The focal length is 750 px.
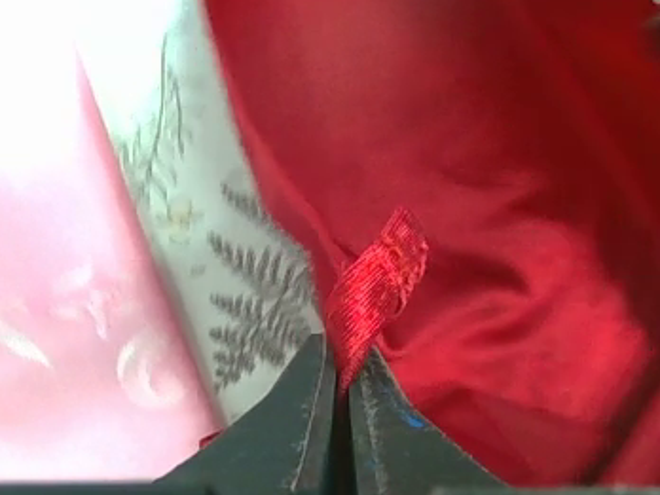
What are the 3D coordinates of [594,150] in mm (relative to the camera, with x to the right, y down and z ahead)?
(105, -38, 291)

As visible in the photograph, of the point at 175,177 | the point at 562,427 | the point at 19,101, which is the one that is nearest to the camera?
the point at 19,101

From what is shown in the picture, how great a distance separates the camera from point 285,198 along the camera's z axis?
9.83 inches

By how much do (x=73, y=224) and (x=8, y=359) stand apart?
0.151 ft

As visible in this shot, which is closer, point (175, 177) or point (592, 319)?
point (175, 177)

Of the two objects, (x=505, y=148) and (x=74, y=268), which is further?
(x=505, y=148)

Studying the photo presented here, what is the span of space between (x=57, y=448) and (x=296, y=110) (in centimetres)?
13.6

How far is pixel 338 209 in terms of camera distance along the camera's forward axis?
0.843ft

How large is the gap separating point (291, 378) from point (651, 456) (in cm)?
22.7

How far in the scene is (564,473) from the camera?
28.2 centimetres

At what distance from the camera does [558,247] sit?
0.966ft

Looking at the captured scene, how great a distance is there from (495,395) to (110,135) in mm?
162

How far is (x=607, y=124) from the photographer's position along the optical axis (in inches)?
11.28

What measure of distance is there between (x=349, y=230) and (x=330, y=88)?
5.1cm

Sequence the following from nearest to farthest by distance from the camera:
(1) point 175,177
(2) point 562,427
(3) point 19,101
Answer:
1. (3) point 19,101
2. (1) point 175,177
3. (2) point 562,427

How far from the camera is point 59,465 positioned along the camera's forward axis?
23.9cm

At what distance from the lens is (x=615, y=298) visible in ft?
0.979

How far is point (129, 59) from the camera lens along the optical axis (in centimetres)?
24.3

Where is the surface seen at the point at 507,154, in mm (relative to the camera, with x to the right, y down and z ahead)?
(70, -36, 292)

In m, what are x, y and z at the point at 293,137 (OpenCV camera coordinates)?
(-0.012, -0.037, 0.253)

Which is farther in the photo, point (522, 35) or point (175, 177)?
point (522, 35)

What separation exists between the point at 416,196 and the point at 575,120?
74 mm

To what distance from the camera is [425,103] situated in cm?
27.9
